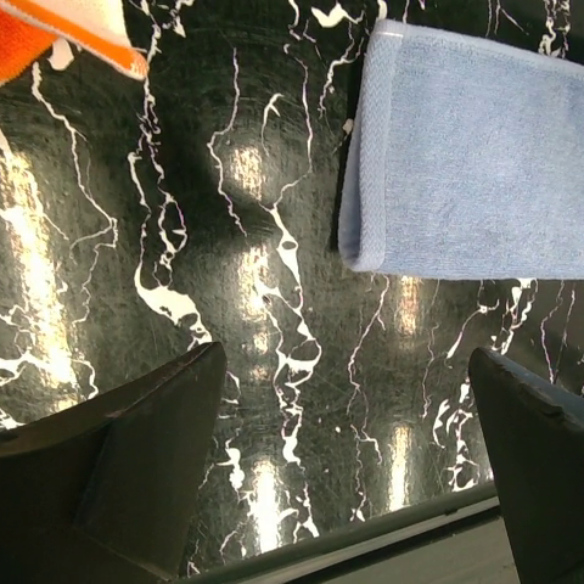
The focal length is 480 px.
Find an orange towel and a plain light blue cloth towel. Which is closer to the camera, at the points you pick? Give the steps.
Orange towel: pixel (6, 33), depth ≈ 16.1 cm
Plain light blue cloth towel: pixel (501, 163), depth ≈ 26.4 cm
Compare the depths: 16.1 < 26.4
Closer: orange towel
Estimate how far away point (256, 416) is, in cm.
26.5
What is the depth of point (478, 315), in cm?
30.8
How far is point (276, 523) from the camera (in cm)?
29.7
